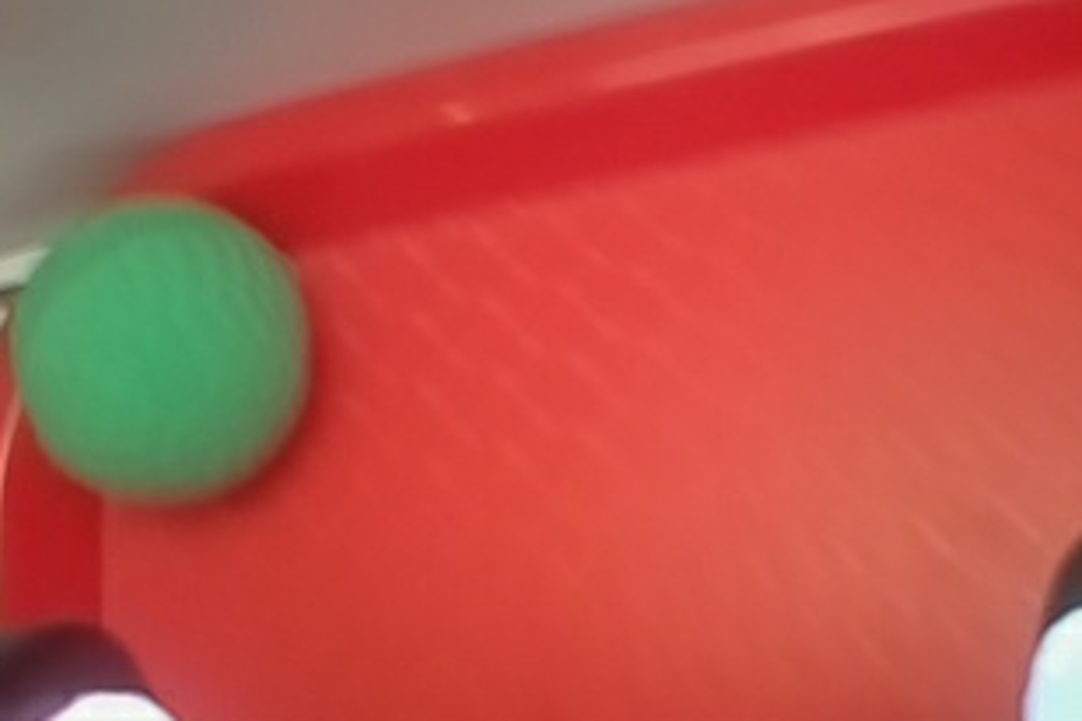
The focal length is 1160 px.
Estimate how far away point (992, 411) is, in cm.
15.1
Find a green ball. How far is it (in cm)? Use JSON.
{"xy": [162, 351], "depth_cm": 14.7}
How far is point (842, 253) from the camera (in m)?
0.162
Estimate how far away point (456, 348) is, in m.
0.168
